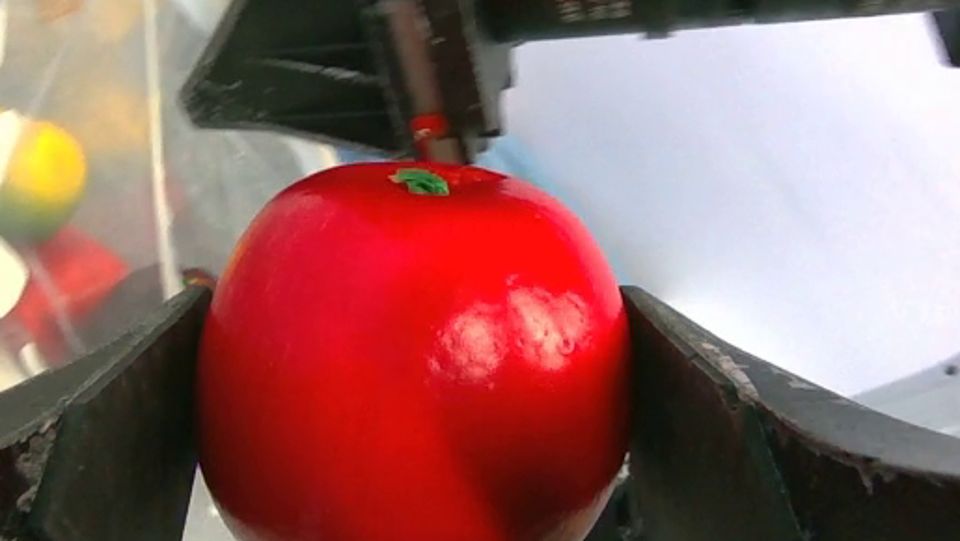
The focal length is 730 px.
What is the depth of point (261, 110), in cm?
20.6
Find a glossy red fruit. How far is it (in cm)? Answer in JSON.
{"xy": [416, 360], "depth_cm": 10.0}
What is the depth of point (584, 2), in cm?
14.7
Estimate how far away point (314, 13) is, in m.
0.179
